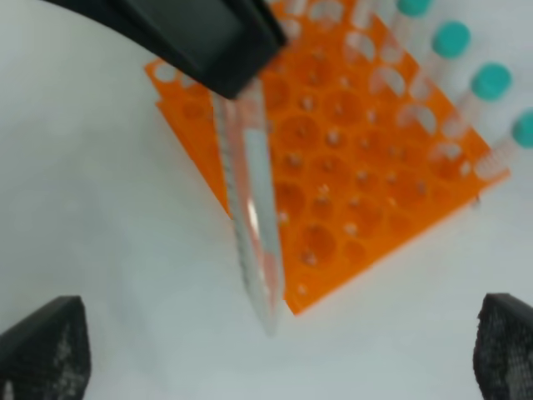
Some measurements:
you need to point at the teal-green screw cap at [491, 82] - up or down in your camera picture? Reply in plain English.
The answer is up.
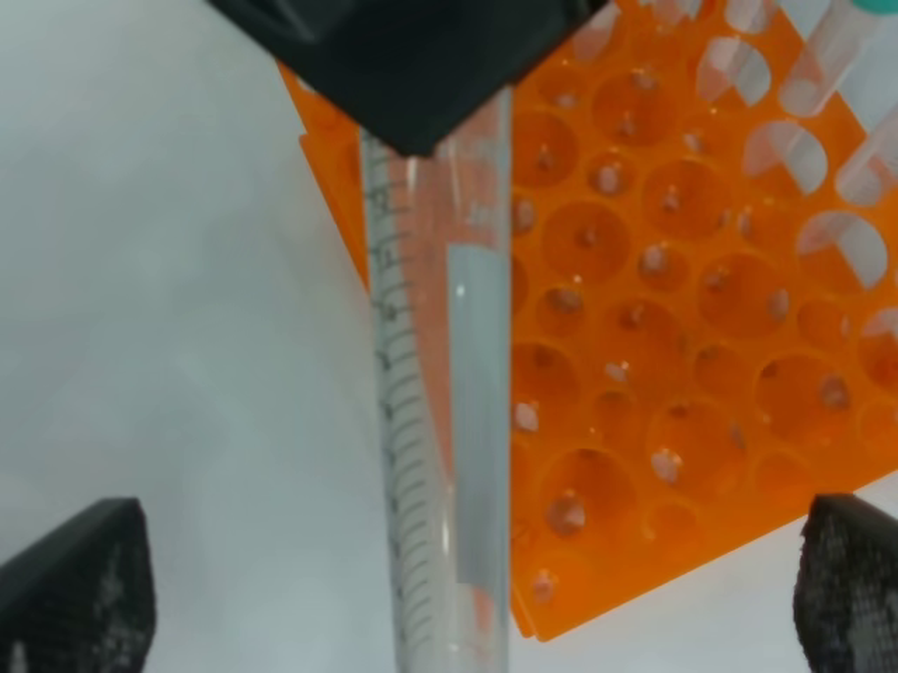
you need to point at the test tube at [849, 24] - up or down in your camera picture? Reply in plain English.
The answer is up.
